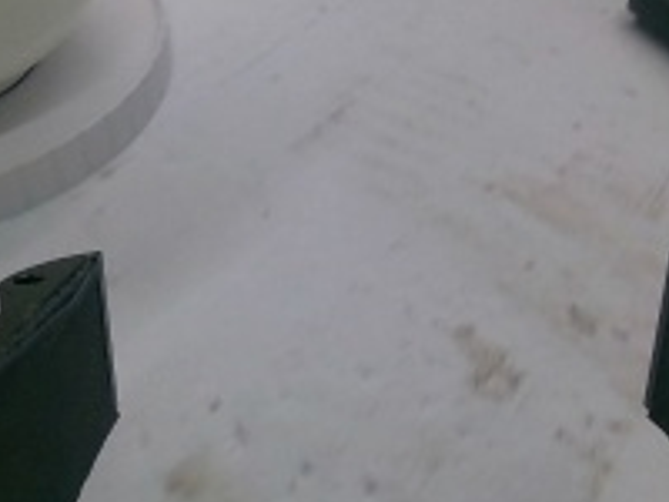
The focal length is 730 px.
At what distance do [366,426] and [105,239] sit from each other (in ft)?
0.28

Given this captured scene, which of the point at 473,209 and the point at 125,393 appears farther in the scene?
the point at 473,209

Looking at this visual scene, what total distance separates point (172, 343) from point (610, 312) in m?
0.11

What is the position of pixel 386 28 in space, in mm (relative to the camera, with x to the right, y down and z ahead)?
(19, -83, 275)

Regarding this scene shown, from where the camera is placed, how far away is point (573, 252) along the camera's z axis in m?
0.20

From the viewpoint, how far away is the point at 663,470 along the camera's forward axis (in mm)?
158

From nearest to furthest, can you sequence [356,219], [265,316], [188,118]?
[265,316] → [356,219] → [188,118]

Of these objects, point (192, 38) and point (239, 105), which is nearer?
point (239, 105)

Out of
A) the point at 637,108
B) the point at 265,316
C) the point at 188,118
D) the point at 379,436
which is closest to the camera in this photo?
the point at 379,436

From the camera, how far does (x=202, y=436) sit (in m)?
0.15

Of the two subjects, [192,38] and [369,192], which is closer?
[369,192]

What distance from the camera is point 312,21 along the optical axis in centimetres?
27.5

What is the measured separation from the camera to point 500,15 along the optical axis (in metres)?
0.29

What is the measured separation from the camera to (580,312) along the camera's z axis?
18.7 centimetres

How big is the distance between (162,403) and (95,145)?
8.5cm

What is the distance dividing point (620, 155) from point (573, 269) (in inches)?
2.23

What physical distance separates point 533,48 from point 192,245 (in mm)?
157

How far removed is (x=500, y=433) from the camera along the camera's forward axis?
0.529 feet

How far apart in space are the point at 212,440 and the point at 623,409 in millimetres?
95

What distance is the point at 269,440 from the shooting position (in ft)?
0.51

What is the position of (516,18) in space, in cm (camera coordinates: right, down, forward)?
(7.1, -9.0, 28.9)

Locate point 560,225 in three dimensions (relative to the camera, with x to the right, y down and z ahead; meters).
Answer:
(0.064, -0.007, 0.209)

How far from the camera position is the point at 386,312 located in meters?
0.18
